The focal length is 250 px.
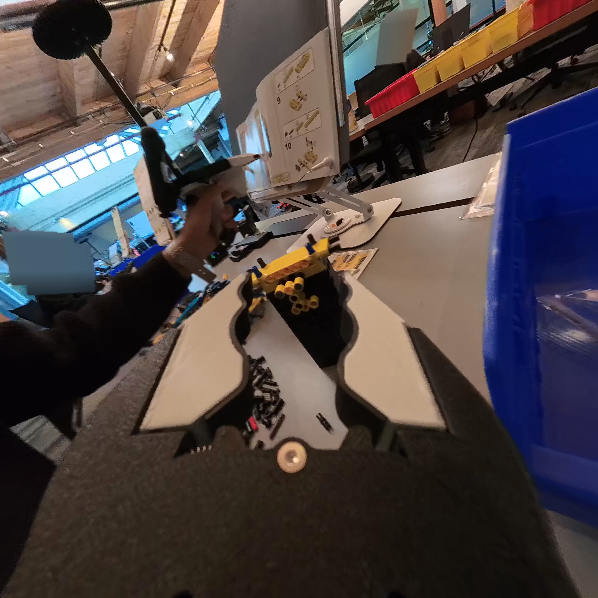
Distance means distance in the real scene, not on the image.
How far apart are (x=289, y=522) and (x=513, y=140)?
1.121 feet

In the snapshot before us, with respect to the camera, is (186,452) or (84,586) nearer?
(84,586)

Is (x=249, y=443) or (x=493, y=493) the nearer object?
(x=493, y=493)

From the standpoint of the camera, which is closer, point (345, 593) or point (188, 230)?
point (345, 593)

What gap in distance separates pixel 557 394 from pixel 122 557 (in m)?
0.214

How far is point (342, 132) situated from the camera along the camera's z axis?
26.9 centimetres

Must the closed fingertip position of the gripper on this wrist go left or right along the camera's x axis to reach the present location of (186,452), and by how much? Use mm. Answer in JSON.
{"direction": "left", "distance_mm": 26}

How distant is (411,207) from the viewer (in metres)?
0.443

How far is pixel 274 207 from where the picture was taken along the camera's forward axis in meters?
4.674

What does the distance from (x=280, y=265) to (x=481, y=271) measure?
8.14 inches

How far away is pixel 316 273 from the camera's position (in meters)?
0.193

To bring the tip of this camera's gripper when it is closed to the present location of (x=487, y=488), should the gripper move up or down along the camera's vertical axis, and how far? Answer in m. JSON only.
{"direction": "down", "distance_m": 0.053}

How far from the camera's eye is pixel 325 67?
257mm

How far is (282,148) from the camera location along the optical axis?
1.153 feet

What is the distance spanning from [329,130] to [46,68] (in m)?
6.039

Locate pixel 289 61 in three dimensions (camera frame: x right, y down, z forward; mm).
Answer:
(-11, -278, 293)

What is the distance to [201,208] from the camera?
41.0 centimetres

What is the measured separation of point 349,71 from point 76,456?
21.191 ft

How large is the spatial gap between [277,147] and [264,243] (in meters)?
0.394

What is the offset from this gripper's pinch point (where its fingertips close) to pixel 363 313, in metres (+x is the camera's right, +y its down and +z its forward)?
(0.026, 0.020, -0.052)

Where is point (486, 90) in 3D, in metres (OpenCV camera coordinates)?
(0.903, -1.003, 1.206)

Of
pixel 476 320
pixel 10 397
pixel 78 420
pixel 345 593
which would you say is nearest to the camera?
pixel 345 593

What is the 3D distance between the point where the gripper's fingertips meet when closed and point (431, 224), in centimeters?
30.5

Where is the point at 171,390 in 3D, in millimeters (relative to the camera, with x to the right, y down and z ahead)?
(-36, 25, 70)

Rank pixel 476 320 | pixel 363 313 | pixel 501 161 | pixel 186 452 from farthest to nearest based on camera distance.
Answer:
1. pixel 476 320
2. pixel 501 161
3. pixel 363 313
4. pixel 186 452

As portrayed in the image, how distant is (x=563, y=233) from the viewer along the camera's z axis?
9.26 inches

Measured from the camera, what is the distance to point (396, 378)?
2.91 inches
